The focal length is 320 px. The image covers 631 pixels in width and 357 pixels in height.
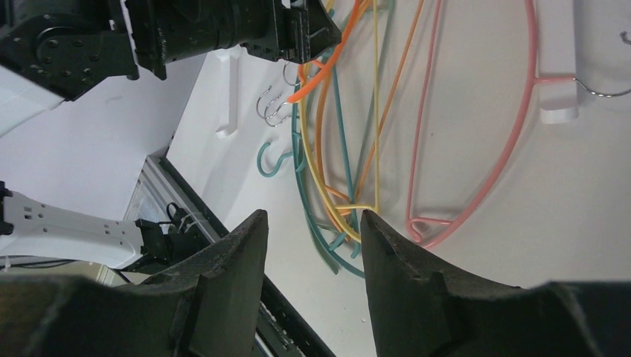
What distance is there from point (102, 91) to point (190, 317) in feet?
2.55

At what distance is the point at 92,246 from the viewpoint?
44.0cm

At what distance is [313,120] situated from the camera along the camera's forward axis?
50.2 centimetres

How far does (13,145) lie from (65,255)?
0.36 metres

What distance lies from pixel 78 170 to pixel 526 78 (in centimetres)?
85.8

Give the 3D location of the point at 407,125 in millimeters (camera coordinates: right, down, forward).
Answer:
(114, -68, 409)

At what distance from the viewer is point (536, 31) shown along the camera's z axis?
0.32 m

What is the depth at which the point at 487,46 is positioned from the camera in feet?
1.18

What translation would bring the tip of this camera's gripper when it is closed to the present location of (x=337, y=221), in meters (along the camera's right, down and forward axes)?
(0.027, 0.040, 0.284)

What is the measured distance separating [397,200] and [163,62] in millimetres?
297

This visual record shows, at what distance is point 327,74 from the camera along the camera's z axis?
0.47 m

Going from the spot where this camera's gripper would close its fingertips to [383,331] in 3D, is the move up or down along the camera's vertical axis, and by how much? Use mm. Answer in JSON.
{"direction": "down", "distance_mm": 31}

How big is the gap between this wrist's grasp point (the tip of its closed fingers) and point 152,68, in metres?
0.19

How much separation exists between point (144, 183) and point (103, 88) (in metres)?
0.24

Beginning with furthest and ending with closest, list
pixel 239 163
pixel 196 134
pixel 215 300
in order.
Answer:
pixel 196 134, pixel 239 163, pixel 215 300

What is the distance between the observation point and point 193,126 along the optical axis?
2.306 ft

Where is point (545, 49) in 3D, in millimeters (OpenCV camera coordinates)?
(228, -130, 318)

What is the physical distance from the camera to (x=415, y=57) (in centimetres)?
41.0

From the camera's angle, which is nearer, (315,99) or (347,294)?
(347,294)

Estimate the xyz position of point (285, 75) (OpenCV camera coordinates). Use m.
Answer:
(-0.056, -0.176, 0.548)

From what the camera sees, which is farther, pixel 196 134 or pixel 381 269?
pixel 196 134

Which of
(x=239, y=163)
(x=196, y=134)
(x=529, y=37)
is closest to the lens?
(x=529, y=37)

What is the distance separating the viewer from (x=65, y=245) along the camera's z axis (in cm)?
41.1

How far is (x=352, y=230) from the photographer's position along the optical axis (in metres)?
0.43

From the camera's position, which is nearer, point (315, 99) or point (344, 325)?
point (344, 325)

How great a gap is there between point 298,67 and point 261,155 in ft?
0.53

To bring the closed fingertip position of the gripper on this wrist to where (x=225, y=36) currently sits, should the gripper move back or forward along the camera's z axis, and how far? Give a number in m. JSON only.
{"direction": "forward", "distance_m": 0.126}
